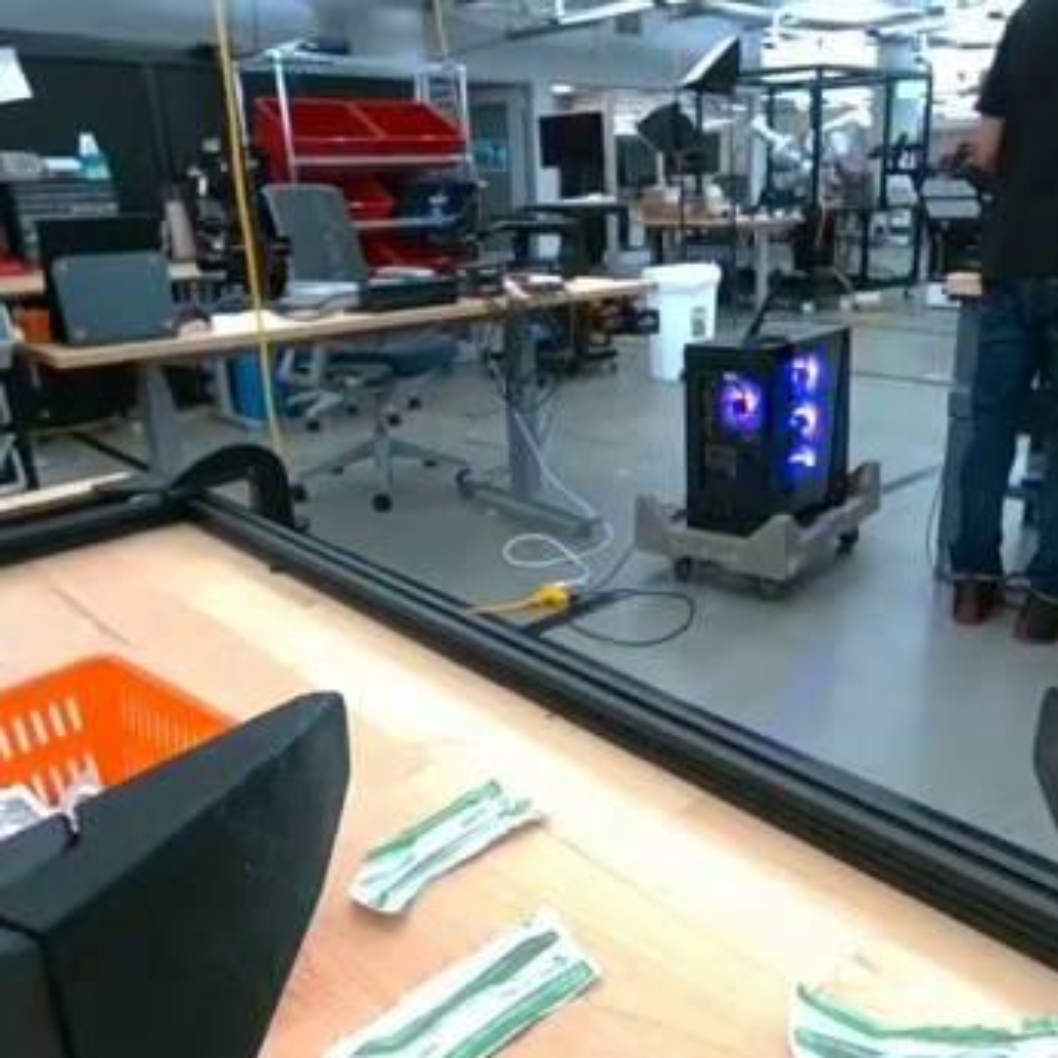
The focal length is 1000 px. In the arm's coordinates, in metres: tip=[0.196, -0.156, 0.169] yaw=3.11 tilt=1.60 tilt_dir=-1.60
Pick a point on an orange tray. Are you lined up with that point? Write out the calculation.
Orange tray: at (93, 716)
Where the gripper would land if lowered straight down: below the image
Offset right in the image ≈ -0.220 m
Offset up in the image ≈ 0.264 m
Image right, in the arm's axes = (cos(yaw), sin(yaw)) = (cos(3.11), sin(3.11)) = (-1.000, 0.032)
Image up, in the arm's axes = (-sin(yaw), cos(yaw)) = (-0.032, -1.000)
Move = offset right · image right + offset up · image up = -0.220 · (-1.000, 0.032) + 0.264 · (-0.032, -1.000) = (0.212, -0.271) m
New position = tip + move = (0.196, -0.156) + (0.212, -0.271) = (0.408, -0.427) m
Distance to move = √(0.212² + (-0.271)²) = 0.344 m
Lined up (within 0.02 m)? 0.344 ≥ 0.02, so no
